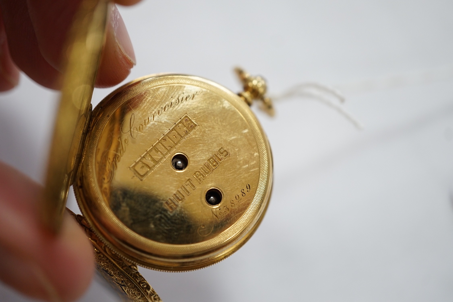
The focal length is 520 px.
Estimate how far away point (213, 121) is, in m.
0.097
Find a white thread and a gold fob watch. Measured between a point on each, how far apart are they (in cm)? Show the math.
White thread: pixel (319, 96), depth ≈ 12.3 cm
Gold fob watch: pixel (174, 172), depth ≈ 9.3 cm
Offset in the image plane ≈ 3.6 cm
Depth offset = 12.3 − 9.3 = 3.0 cm
Distance = √(offset in the image plane² + depth offset²) = √(3.6² + 3.0²) = 4.7 cm
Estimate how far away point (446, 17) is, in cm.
16.0
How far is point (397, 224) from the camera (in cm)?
13.1
